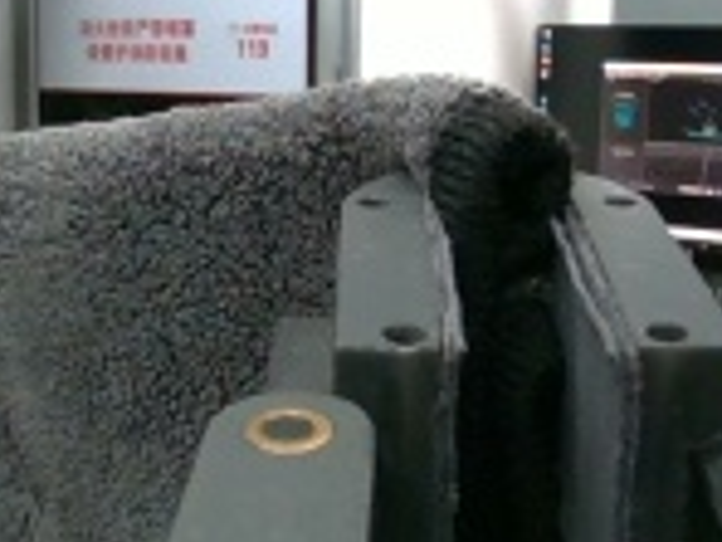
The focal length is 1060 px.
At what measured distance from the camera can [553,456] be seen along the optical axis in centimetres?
9.7

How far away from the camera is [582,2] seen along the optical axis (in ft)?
6.465

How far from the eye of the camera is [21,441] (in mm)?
156

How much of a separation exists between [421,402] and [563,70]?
70.53 inches

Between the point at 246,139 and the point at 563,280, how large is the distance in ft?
0.162

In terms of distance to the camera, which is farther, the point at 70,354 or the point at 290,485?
the point at 70,354

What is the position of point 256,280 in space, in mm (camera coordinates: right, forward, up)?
(-12, 128, -1)

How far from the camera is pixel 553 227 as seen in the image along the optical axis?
107 millimetres

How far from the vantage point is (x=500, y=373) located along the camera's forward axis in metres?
0.099

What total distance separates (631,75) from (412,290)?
1.742m

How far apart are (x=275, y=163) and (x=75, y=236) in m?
0.038

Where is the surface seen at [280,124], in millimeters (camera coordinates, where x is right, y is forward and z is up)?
(-9, 126, 18)

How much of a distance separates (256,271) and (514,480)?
4.5 cm

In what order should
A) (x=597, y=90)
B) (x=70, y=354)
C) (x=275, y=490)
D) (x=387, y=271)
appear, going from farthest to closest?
1. (x=597, y=90)
2. (x=70, y=354)
3. (x=387, y=271)
4. (x=275, y=490)

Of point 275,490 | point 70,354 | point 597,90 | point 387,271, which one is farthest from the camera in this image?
point 597,90

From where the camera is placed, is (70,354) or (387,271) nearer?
(387,271)

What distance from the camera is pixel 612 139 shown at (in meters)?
1.775

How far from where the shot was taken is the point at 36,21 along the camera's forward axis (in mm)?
1741

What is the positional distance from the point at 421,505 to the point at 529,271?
37 mm

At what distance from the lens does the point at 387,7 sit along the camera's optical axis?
146.5 centimetres

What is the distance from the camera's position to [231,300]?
0.429ft

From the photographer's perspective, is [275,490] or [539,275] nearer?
[275,490]

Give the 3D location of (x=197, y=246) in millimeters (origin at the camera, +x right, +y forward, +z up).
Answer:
(-20, 135, 3)
